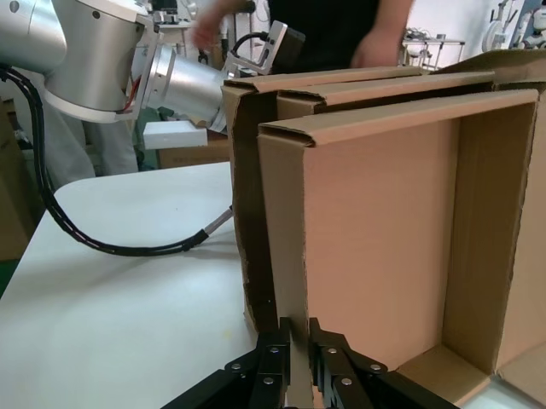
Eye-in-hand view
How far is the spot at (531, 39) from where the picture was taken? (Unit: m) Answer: Around 4.77 m.
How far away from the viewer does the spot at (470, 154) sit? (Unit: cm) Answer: Around 25 cm.
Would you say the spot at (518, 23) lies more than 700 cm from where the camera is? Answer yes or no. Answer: No.
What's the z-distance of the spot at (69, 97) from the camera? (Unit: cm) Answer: Around 32 cm.
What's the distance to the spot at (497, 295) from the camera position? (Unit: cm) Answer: Around 26 cm.
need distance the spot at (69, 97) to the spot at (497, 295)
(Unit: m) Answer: Around 0.42 m.
